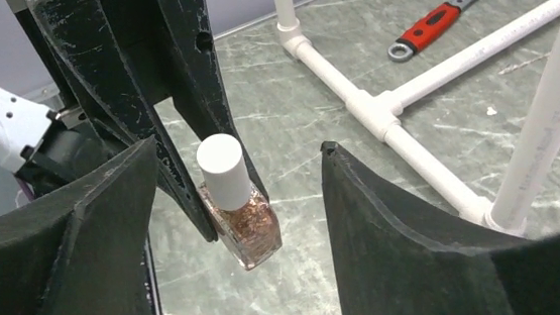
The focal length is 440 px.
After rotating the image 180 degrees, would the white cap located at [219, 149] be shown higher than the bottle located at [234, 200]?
No.
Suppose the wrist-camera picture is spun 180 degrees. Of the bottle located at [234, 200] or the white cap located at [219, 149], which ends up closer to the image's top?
The bottle.
